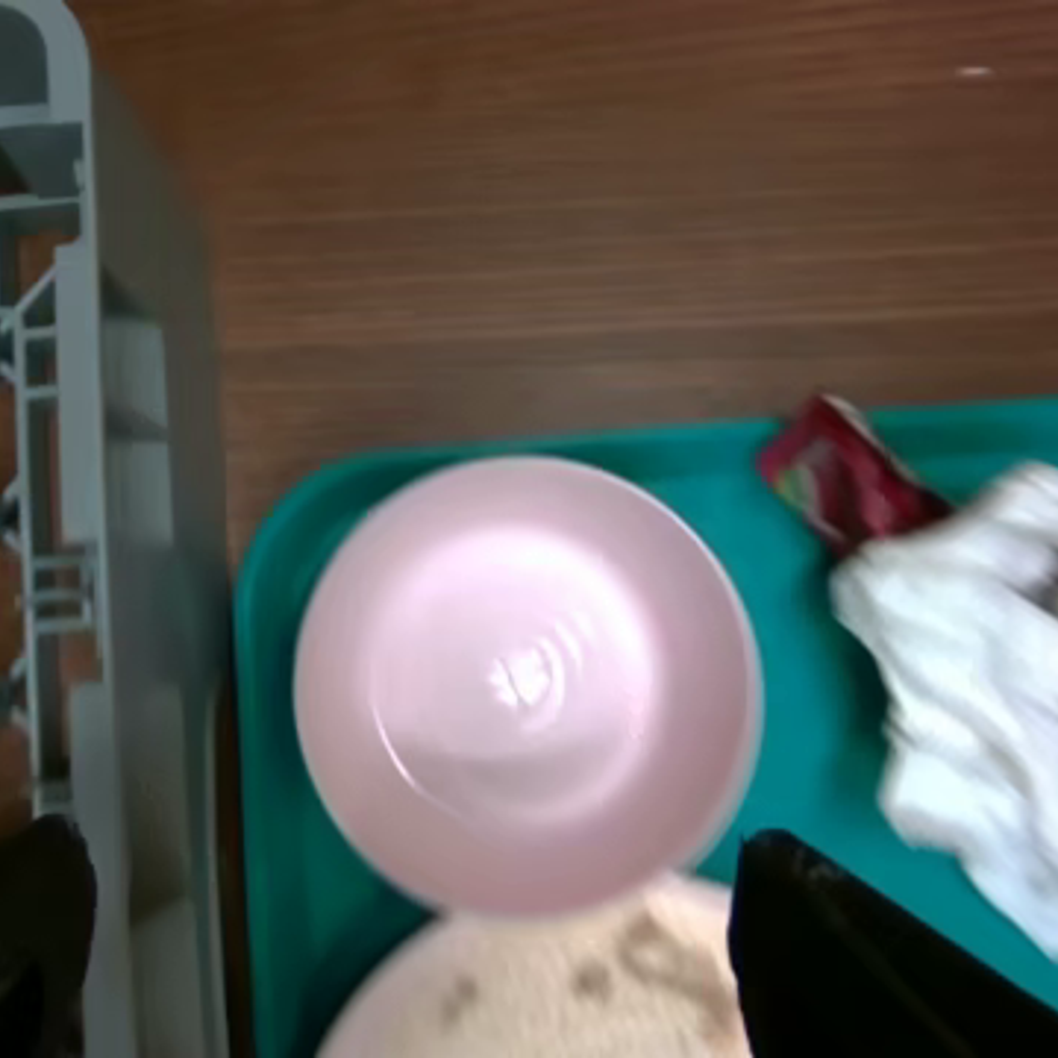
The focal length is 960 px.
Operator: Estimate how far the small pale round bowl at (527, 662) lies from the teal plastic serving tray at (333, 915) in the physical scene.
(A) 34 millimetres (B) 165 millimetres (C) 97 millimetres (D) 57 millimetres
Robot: C
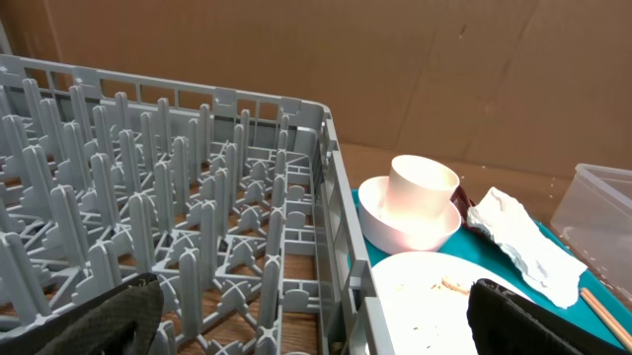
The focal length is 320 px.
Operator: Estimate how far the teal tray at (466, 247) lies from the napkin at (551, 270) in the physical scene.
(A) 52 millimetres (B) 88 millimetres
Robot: B
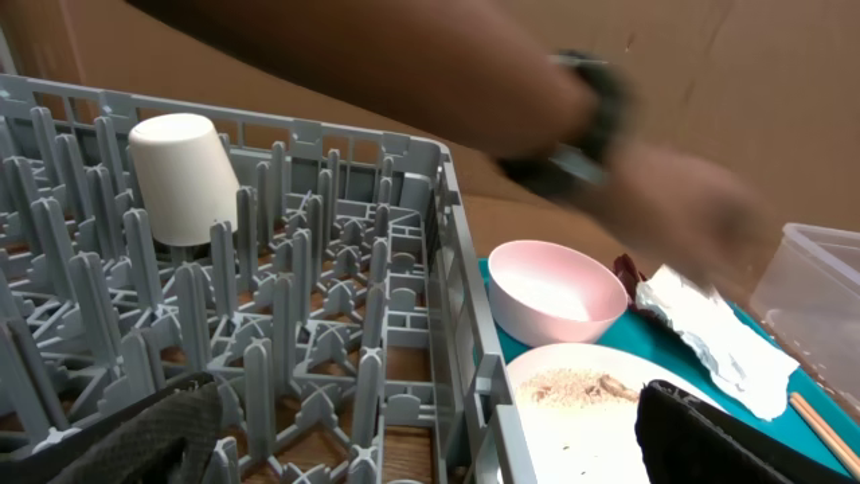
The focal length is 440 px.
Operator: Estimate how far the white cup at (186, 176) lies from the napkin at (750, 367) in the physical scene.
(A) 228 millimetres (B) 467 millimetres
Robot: B
